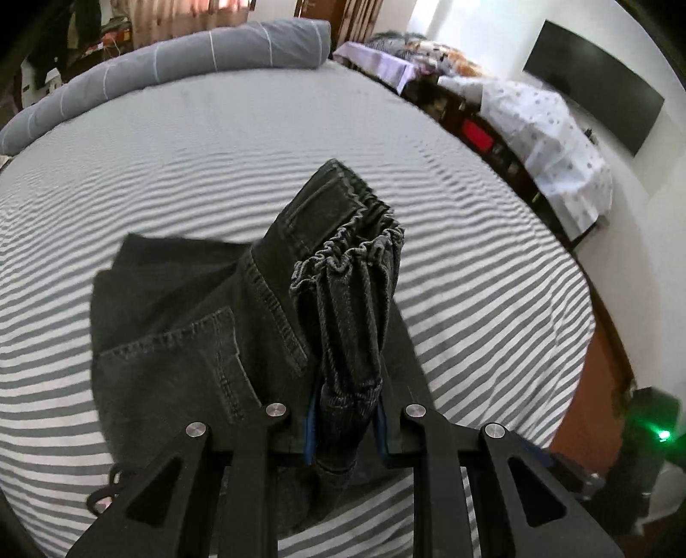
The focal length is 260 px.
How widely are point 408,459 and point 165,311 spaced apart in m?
0.175

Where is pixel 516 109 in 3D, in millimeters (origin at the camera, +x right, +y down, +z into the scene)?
(874, -909, 884)

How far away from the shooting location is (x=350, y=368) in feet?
0.250

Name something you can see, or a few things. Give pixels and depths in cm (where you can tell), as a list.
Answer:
- rolled grey blanket (172, 65)
- grey-and-white striped bed sheet (472, 275): 28.6 cm
- bunched elastic waistband (352, 283): 7.3 cm

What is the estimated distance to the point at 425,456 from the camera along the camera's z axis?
5.4 cm

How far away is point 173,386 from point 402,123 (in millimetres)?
646

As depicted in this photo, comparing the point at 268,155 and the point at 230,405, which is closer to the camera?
the point at 230,405

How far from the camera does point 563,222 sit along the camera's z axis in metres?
0.870

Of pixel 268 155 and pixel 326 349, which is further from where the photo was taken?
pixel 268 155

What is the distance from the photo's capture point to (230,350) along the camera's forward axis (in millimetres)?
150

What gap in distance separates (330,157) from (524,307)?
1.109ft

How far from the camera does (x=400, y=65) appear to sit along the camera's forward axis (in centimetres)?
135.8

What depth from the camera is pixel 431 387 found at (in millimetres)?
207

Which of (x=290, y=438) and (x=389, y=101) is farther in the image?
(x=389, y=101)

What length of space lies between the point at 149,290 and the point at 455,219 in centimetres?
36.7

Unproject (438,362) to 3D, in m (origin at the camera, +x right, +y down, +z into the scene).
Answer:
(0.086, 0.066, 0.220)

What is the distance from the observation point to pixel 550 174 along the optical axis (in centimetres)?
87.0

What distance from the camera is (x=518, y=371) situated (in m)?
0.237
